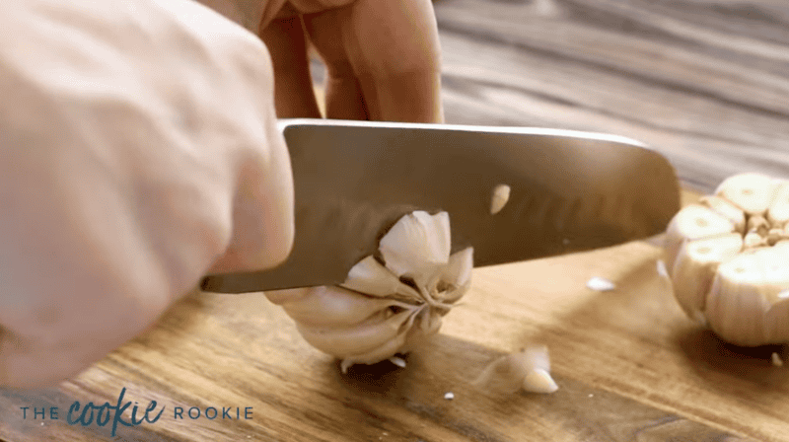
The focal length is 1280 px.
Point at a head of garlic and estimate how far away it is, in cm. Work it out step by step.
Location: (385, 294)
Edge pixels: (308, 341), (471, 249)
Apparent span = sqrt((471 - 308)^2 + (341 - 249)^2) = 187 px
True span ≈ 5.6 cm
Distance = focal length * true span / apparent span = 1280 * 5.6 / 187 = 38.3 cm
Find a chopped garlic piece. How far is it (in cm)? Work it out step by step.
Location: (519, 373)
Edge pixels: (474, 380), (549, 368)
Apparent span = sqrt((549 - 474)^2 + (380 - 368)^2) = 76 px
True span ≈ 2.4 cm
Distance = focal length * true span / apparent span = 1280 * 2.4 / 76 = 40.4 cm
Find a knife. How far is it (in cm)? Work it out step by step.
Location: (462, 186)
Edge pixels: (205, 277), (675, 179)
Apparent span = sqrt((675 - 205)^2 + (277 - 179)^2) = 480 px
True span ≈ 14.2 cm
Distance = focal length * true span / apparent span = 1280 * 14.2 / 480 = 37.9 cm
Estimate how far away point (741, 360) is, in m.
0.406
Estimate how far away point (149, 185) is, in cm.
25.3
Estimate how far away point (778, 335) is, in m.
0.399
